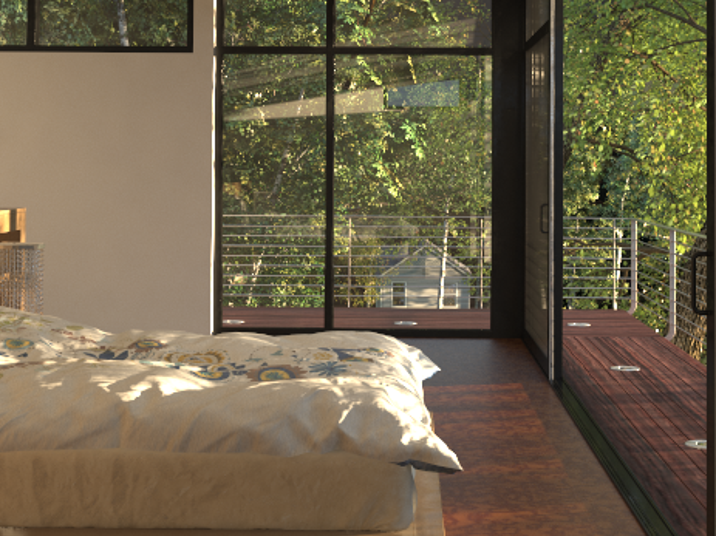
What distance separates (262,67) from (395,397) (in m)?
5.94

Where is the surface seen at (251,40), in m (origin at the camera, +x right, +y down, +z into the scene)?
(-0.75, -1.60, 9.53)

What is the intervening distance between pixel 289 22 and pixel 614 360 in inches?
128

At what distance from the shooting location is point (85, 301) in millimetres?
9610

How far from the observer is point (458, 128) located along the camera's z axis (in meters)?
9.53

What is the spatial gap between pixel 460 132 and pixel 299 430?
609cm

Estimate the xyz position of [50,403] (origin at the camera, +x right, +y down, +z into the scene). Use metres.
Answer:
(-0.83, 0.36, 3.76)

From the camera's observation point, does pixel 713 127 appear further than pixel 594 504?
No

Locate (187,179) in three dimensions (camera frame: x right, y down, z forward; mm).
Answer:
(-1182, -615, 9516)

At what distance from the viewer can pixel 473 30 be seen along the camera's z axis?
9.47 m

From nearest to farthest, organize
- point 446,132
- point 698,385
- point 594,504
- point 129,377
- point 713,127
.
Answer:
point 713,127 < point 129,377 < point 594,504 < point 698,385 < point 446,132

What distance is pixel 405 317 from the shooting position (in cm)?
964

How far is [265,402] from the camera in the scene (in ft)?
12.2

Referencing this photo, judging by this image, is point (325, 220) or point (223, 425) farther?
point (325, 220)

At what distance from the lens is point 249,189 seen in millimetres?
9618

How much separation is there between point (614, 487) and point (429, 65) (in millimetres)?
4819

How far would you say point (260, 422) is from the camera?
12.0 feet

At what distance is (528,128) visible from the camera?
29.7 ft

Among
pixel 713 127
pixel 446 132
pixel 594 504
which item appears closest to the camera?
pixel 713 127

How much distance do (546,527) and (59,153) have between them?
5785 mm

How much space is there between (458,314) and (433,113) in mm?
1418

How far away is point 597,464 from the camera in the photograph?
5.66m

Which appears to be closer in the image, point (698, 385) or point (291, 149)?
point (698, 385)
